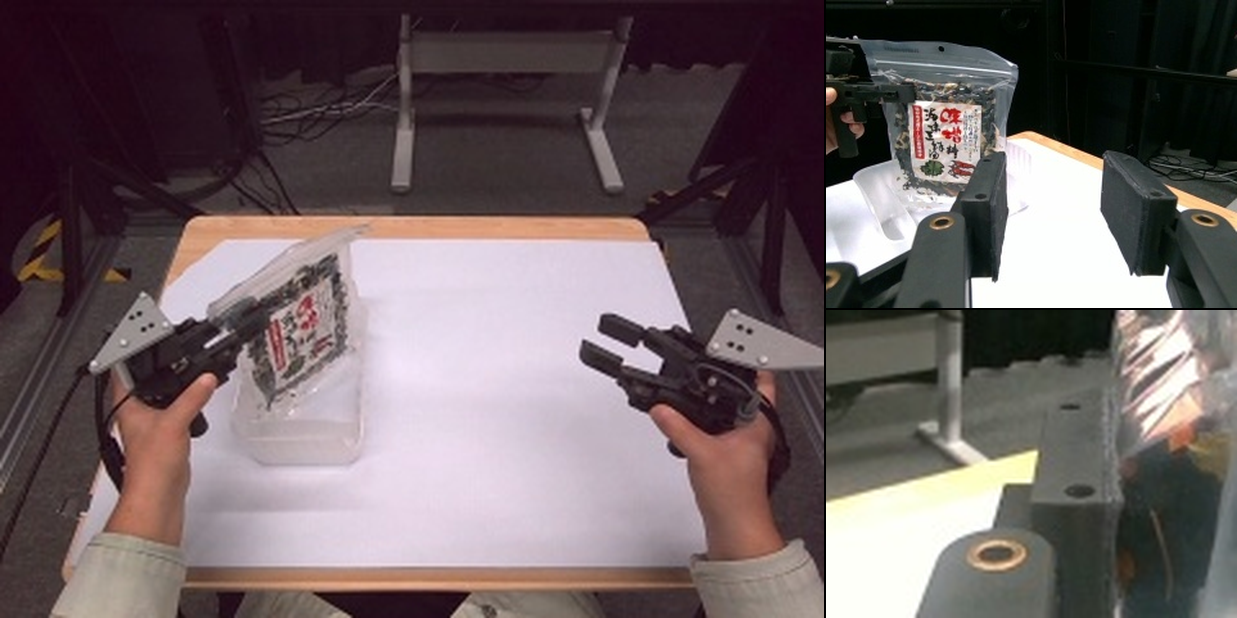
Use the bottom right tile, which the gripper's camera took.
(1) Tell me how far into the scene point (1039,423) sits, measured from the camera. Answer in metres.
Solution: About 2.178 m.
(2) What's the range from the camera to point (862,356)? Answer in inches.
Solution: About 71.2 in.
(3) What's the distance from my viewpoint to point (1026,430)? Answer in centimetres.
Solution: About 212.1 cm.
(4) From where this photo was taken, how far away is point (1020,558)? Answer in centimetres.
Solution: About 7.8 cm.
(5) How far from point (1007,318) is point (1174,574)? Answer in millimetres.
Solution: About 2440 mm.
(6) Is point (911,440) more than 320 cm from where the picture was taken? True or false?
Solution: False.
